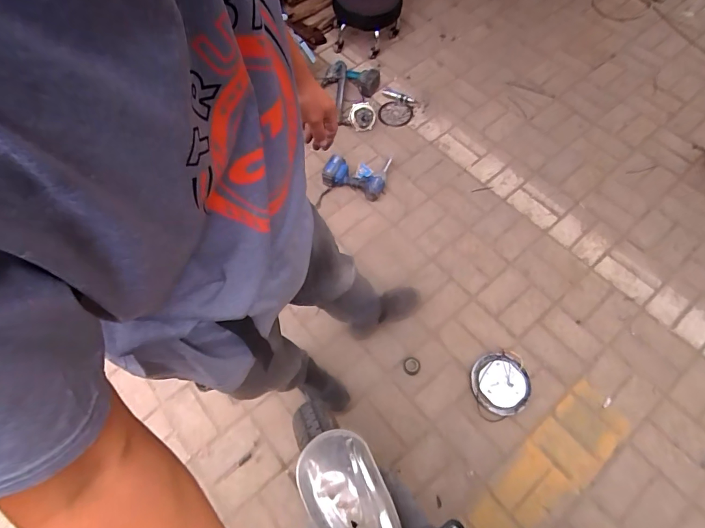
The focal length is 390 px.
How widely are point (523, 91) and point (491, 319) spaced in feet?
3.628

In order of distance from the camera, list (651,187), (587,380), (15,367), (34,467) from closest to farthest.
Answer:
(15,367)
(34,467)
(587,380)
(651,187)

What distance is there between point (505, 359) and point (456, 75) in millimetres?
1332

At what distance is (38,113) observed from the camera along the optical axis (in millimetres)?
164

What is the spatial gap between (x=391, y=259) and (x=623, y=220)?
0.876 meters

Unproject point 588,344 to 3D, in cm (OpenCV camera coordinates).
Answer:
(75.1, 25.5, 123.1)

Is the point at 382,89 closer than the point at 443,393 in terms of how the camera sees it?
No

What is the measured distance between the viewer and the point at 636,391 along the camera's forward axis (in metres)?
1.160

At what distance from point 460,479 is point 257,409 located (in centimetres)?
62.2

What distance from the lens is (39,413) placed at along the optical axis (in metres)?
0.210

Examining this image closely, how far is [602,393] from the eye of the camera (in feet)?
3.818

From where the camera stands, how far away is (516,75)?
5.931ft

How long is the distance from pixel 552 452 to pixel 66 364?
4.092 feet

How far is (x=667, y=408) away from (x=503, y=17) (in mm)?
1853

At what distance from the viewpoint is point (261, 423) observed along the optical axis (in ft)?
3.837

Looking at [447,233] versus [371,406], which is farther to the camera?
[447,233]

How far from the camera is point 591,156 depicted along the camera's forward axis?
5.322 ft

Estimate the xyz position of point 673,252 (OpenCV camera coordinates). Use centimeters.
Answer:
(116.0, -4.1, 140.1)

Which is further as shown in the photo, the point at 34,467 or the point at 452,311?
the point at 452,311

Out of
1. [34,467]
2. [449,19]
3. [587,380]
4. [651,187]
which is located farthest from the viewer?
[449,19]

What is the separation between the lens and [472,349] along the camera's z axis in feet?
4.061

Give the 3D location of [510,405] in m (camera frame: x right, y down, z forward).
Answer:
(0.474, 0.423, 1.160)

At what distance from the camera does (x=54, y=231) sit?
0.193 m
